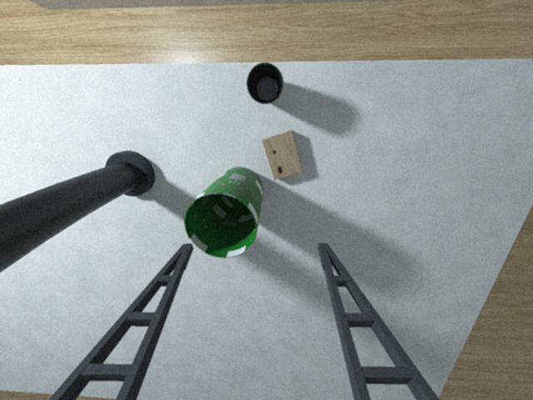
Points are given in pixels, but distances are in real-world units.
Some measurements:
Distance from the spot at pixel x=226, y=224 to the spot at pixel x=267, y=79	26 centimetres
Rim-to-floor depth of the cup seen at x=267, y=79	6 centimetres
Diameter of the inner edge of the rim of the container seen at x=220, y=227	10 centimetres
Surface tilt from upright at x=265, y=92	90 deg
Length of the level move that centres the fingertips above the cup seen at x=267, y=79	11 centimetres
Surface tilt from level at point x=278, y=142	0 deg
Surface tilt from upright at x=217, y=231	1 deg
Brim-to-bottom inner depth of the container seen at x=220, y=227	16 centimetres
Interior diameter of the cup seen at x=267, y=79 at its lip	5 centimetres
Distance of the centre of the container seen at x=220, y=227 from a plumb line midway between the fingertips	9 centimetres
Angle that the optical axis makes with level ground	68 deg
